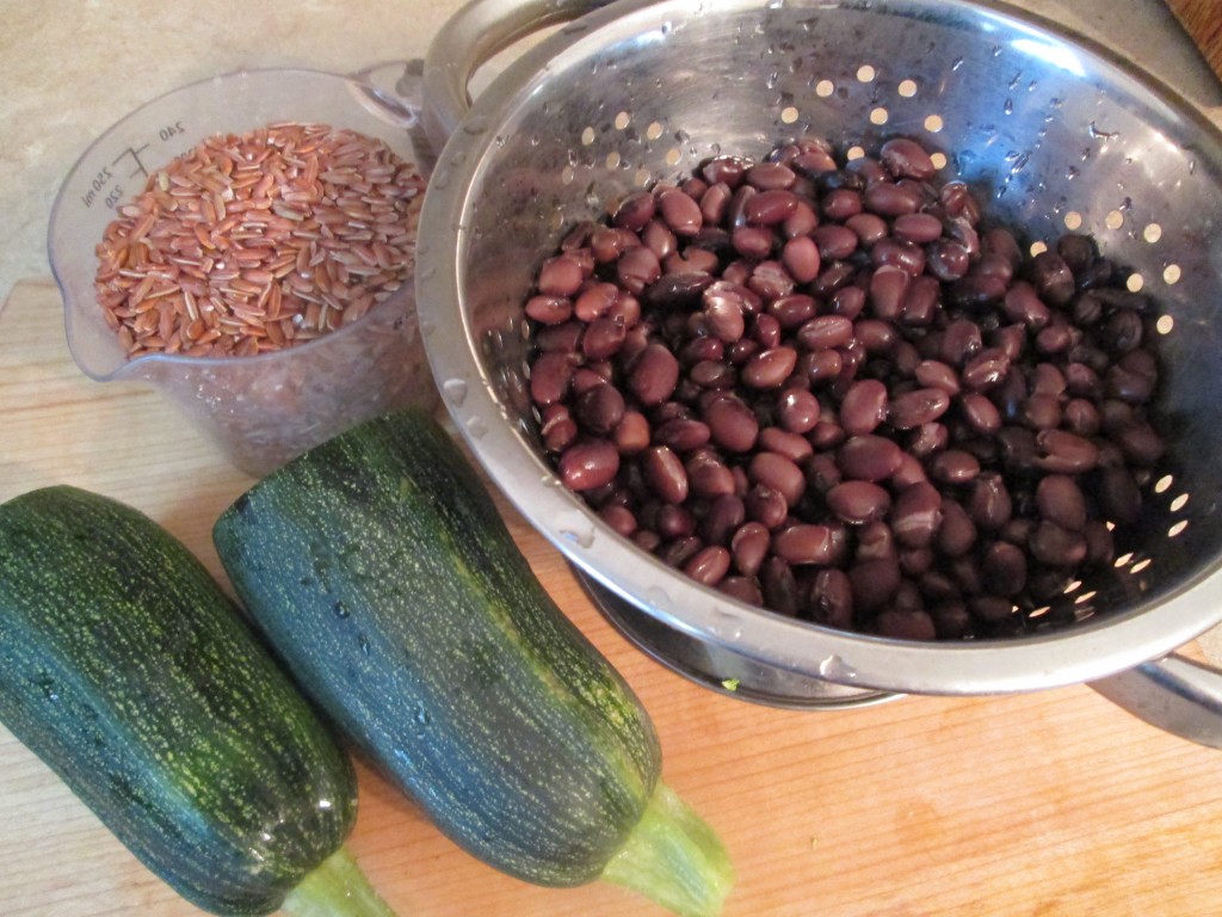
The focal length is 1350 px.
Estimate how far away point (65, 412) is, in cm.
40.1
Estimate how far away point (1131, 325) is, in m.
0.352
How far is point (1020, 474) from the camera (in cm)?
33.7
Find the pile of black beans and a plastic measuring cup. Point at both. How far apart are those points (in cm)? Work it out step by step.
Pile of black beans: at (849, 393), depth ≈ 34.2 cm
Plastic measuring cup: at (271, 380), depth ≈ 35.6 cm
Offset in the image plane ≈ 15.0 cm
Depth offset = 35.6 − 34.2 = 1.4 cm
Total distance = √(offset in the image plane² + depth offset²) = √(15.0² + 1.4²) = 15.1 cm
